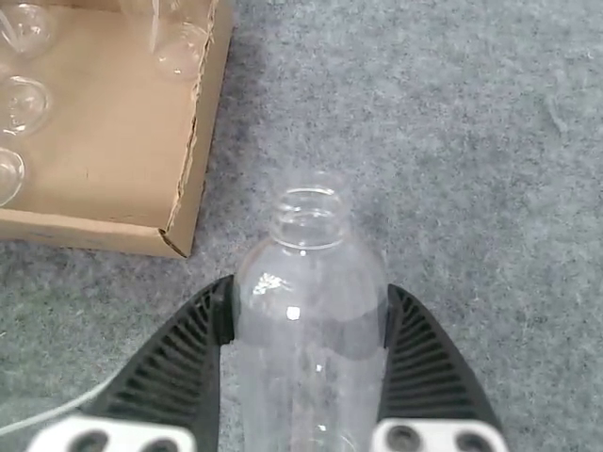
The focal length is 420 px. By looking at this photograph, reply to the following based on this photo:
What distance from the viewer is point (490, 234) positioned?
0.253 meters

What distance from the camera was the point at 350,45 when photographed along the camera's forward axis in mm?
295

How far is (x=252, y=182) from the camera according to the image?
0.851ft

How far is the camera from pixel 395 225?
0.253 m

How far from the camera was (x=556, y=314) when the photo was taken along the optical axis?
239 mm

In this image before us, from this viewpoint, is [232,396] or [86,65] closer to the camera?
[232,396]

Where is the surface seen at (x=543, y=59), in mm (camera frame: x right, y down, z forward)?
(161, -116, 295)

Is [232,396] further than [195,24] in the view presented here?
No

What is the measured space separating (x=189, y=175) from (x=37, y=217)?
69 mm

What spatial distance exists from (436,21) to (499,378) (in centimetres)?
24.0

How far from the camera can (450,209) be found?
0.844ft

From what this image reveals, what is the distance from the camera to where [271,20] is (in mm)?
300

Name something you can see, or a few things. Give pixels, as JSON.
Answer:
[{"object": "uncapped bottle", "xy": [306, 347]}]

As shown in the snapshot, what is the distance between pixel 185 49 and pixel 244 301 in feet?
0.737

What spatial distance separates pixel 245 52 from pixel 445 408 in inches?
10.51

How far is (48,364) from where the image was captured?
8.75 inches

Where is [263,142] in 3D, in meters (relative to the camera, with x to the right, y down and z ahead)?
(-0.030, -0.053, 0.268)
